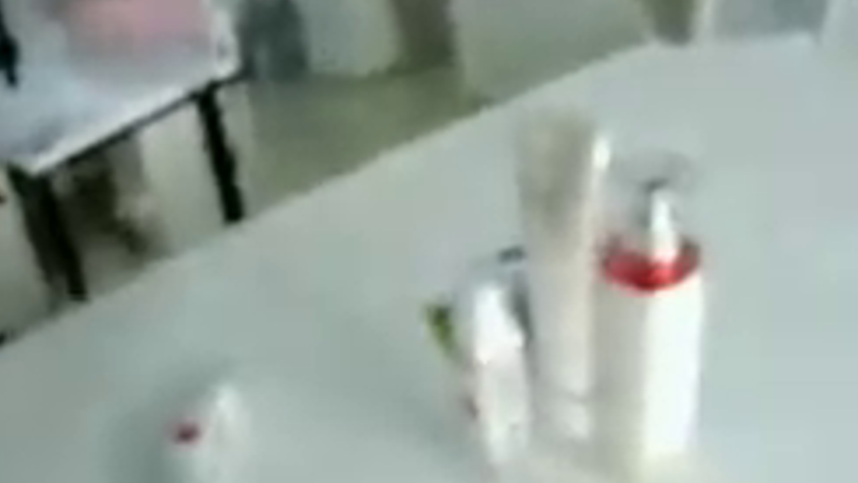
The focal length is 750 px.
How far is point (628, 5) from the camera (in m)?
2.704
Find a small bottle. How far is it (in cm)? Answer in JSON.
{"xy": [653, 264], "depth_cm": 31.9}
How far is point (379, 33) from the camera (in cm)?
386.3
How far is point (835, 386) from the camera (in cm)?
40.9
